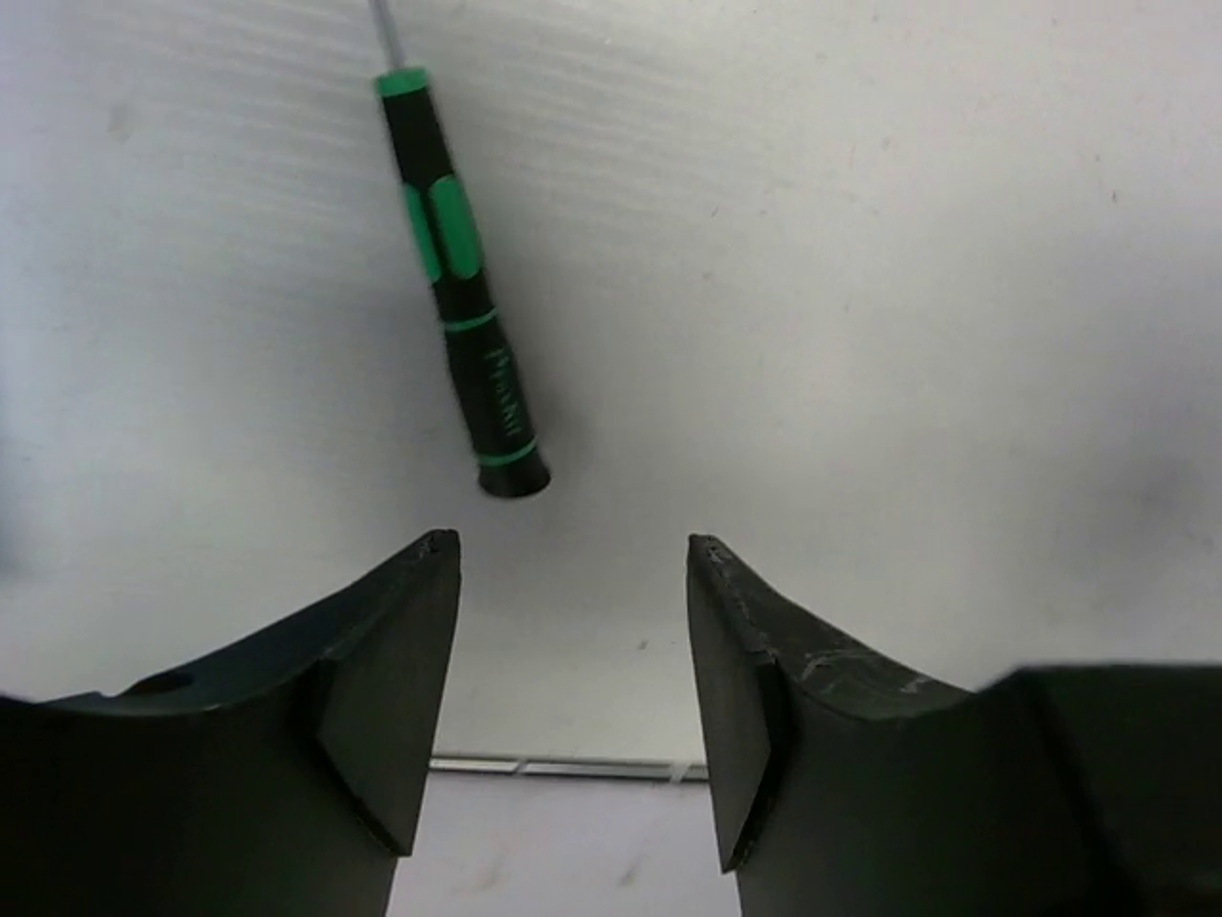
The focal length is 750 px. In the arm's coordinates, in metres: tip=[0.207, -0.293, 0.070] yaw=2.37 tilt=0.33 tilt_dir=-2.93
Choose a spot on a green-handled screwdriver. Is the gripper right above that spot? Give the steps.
Green-handled screwdriver: pixel (482, 362)
Spot straight below the gripper: (541, 430)
Error right in the image ≈ -0.013 m
Error up in the image ≈ 0.022 m
Image right, in the arm's axes = (cos(yaw), sin(yaw)) = (cos(2.37), sin(2.37)) = (-0.717, 0.697)
Image up, in the arm's axes = (-sin(yaw), cos(yaw)) = (-0.697, -0.717)
Move = error right × image right + error up × image up = -0.013 × (-0.717, 0.697) + 0.022 × (-0.697, -0.717) = (-0.006, -0.025) m
New position = tip + move = (0.207, -0.293) + (-0.006, -0.025) = (0.201, -0.318) m
Length of the move = √((-0.006)² + (-0.025)²) = 0.026 m
Lined up (within 0.02 m)? 0.026 ≥ 0.02, so no
